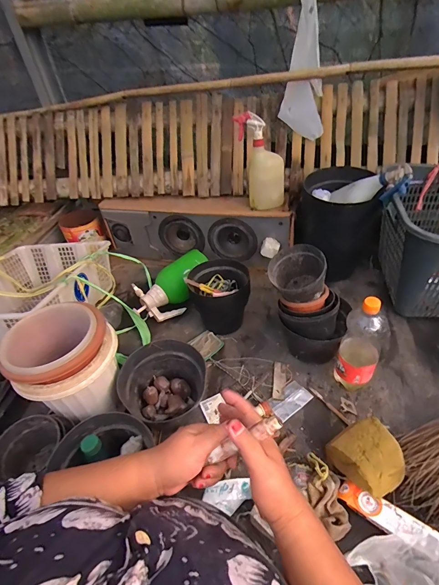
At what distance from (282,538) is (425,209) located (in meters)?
1.042

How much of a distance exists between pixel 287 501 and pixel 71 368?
409 millimetres

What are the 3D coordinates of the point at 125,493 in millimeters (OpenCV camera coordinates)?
(-108, 231, 363)

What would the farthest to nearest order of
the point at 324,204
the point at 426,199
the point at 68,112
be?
the point at 68,112, the point at 426,199, the point at 324,204

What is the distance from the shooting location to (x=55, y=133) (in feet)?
3.699

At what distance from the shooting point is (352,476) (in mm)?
578

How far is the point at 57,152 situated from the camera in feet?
3.818

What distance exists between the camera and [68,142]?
1148 mm

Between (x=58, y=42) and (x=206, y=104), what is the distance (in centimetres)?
63.3

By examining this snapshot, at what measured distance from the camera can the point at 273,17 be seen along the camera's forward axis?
3.211 feet

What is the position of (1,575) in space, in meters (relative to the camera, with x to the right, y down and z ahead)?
(-0.147, 0.191, 0.213)

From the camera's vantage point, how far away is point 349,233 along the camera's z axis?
890 mm

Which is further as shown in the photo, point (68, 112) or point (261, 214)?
point (68, 112)

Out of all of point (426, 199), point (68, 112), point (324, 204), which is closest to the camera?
point (324, 204)

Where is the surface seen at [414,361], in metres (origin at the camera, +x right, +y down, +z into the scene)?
(0.494, 0.175, 0.803)

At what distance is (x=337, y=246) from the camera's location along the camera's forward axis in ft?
3.044

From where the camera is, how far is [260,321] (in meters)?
0.950

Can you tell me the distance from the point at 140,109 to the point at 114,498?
1.184 metres

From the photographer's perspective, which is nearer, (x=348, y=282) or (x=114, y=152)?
(x=348, y=282)

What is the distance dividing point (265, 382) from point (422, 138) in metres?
0.899

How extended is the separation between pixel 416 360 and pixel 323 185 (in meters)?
0.568

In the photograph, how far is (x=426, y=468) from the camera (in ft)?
1.865
